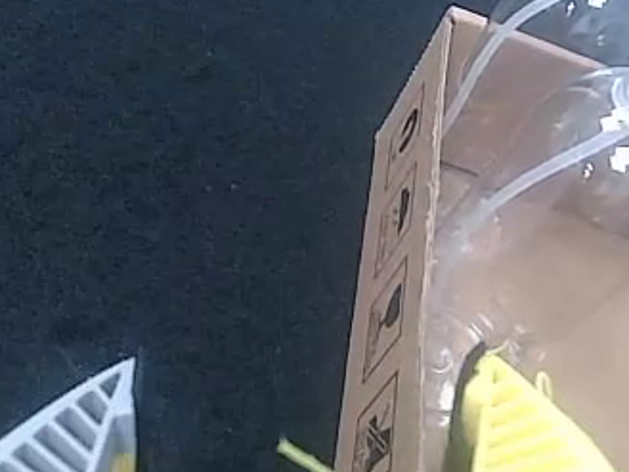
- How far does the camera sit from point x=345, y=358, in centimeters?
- I'd estimate 23 centimeters.
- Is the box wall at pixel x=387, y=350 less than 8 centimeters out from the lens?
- no
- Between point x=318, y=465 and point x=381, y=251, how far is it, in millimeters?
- Best guess: 56 millimeters.
